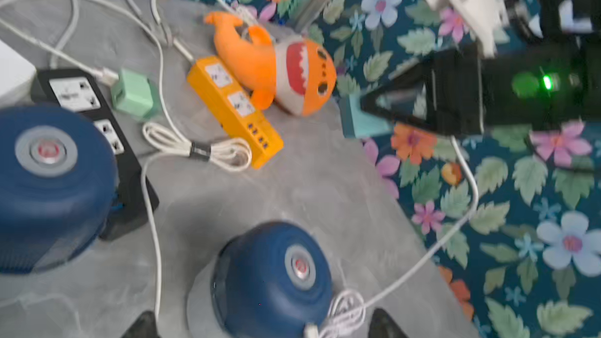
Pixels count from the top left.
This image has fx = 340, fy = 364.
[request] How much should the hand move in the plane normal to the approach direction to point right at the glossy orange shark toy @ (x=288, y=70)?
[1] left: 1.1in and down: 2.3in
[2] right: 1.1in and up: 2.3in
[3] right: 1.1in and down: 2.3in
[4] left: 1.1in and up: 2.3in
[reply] [3] right: 1.1in and down: 2.3in
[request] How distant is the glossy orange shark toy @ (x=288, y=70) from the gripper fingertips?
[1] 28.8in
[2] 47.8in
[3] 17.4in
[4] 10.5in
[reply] [3] 17.4in
